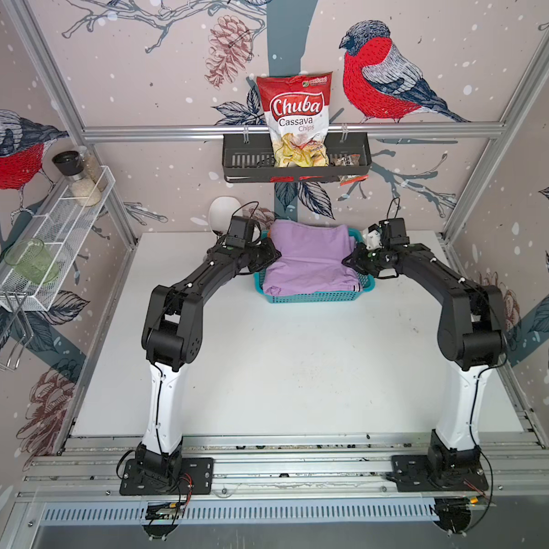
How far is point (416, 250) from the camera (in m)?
0.757
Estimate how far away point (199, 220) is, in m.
1.224
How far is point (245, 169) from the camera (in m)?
0.944
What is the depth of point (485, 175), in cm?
104.8
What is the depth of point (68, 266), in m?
0.737
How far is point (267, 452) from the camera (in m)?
0.800
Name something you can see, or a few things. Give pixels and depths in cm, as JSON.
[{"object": "green glass bowl", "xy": [34, 262], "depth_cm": 67.8}, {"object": "black lid spice jar", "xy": [71, 164], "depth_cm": 79.8}, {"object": "red Chuba chips bag", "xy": [296, 107], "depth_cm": 81.3}, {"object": "small glass spice jar", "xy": [93, 168], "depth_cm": 87.0}]
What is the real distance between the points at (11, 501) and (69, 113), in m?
0.932
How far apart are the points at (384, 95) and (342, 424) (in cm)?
88.1
